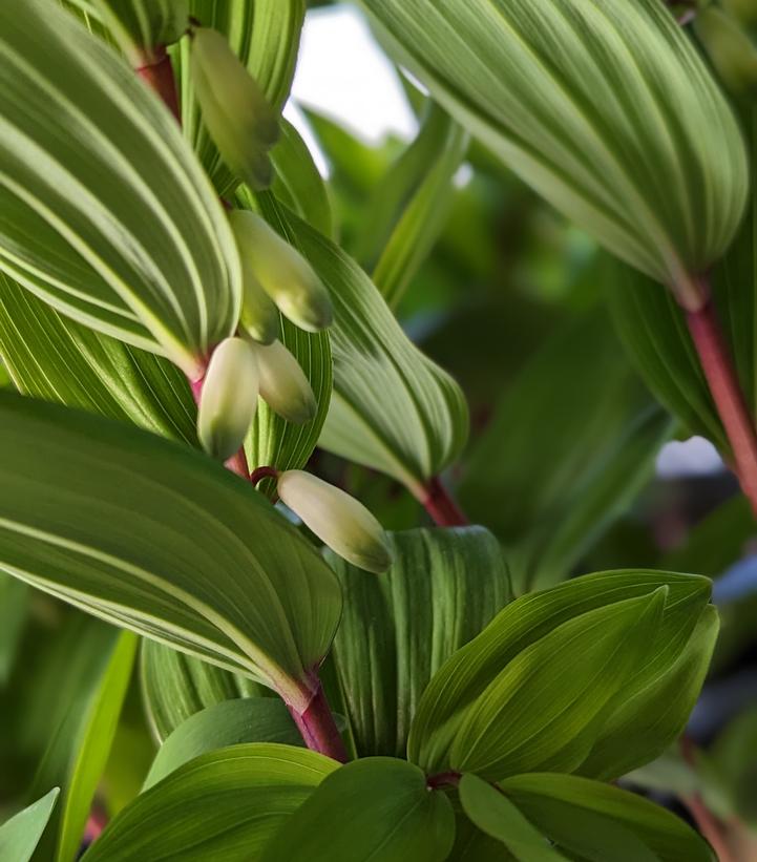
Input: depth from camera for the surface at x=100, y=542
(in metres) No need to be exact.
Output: The depth is 0.19 metres.
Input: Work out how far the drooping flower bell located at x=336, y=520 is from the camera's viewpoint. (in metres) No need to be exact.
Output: I'd estimate 0.20 metres.
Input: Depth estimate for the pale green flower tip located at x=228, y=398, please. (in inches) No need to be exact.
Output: Estimated at 8 inches.
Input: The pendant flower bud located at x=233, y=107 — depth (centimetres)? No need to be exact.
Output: I'd say 19 centimetres.
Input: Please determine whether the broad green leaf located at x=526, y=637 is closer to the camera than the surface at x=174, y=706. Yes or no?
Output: Yes.
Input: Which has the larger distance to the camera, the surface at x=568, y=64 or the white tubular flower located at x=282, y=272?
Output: I think the surface at x=568, y=64.
